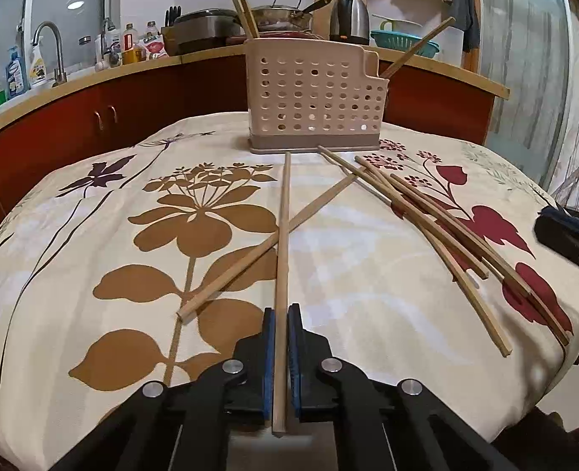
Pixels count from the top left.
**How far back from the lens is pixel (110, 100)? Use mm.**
577 mm

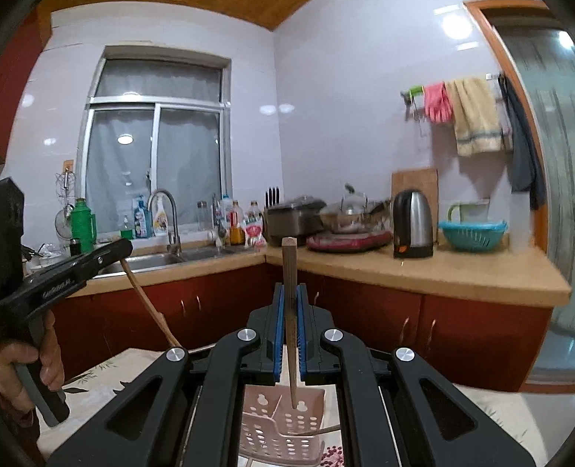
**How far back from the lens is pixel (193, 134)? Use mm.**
1536 mm

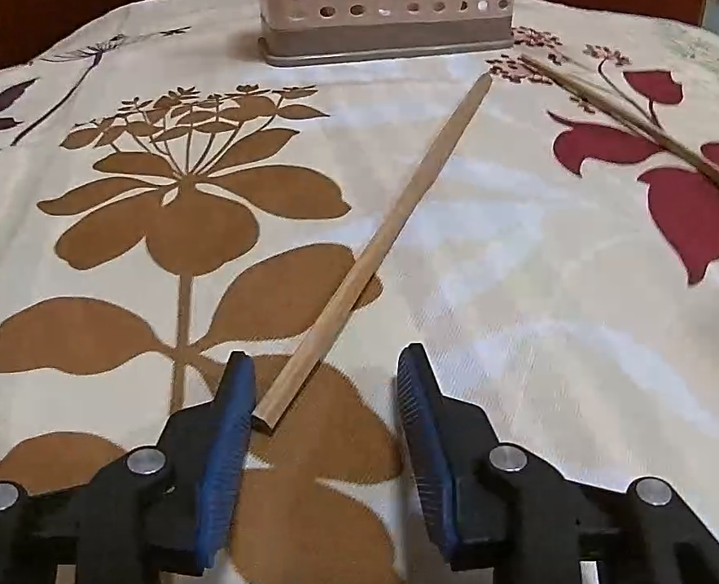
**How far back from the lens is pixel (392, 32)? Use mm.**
292 mm

